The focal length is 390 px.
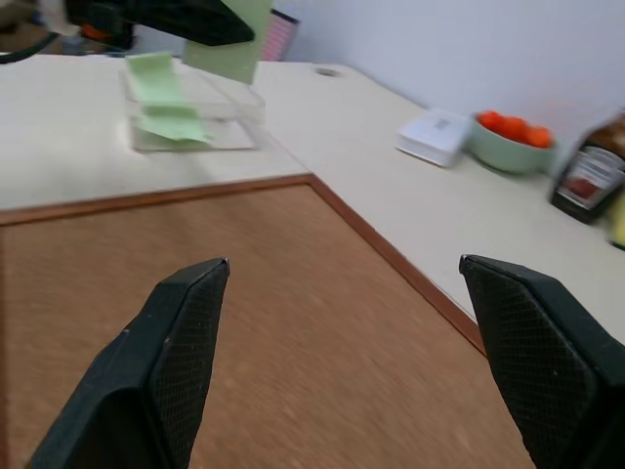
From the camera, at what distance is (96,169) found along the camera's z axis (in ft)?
1.23

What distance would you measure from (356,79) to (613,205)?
54.4 cm

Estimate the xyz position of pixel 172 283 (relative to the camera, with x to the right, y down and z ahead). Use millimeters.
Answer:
(-27, 10, 77)

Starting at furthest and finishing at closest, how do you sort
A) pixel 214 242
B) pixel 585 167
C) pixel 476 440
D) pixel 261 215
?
pixel 585 167, pixel 261 215, pixel 214 242, pixel 476 440

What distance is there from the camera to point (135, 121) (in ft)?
1.41

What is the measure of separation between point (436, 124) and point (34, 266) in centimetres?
55.2

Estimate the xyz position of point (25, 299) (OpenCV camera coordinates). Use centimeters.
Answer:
(-16.7, 3.8, 22.6)

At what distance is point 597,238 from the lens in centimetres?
45.7

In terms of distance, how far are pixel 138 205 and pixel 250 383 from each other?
0.609ft

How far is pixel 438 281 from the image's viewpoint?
333 mm

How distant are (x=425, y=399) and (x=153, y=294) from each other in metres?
0.20

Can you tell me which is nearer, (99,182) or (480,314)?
(480,314)

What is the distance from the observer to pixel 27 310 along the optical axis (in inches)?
8.65

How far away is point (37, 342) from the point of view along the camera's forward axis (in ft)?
0.67

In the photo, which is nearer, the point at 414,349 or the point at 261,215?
the point at 414,349

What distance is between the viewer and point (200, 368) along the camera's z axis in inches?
3.07

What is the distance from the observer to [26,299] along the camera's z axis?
22.6 centimetres

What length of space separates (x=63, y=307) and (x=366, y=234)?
23.7 centimetres

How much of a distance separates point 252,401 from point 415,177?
376 millimetres

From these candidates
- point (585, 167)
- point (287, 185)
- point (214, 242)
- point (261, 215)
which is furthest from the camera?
point (585, 167)

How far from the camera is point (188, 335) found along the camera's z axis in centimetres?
7.2

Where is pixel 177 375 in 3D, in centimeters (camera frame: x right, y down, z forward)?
(-2.2, 2.4, 6.6)
